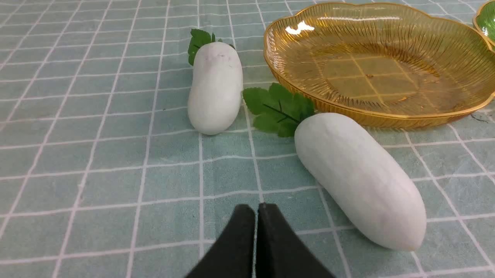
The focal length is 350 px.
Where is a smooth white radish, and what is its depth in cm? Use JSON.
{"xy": [358, 172], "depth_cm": 23.1}
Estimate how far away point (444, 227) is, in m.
0.253
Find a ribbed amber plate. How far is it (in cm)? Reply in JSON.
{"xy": [391, 66], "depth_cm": 41.9}
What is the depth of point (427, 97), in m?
0.370
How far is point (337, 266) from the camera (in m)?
0.231
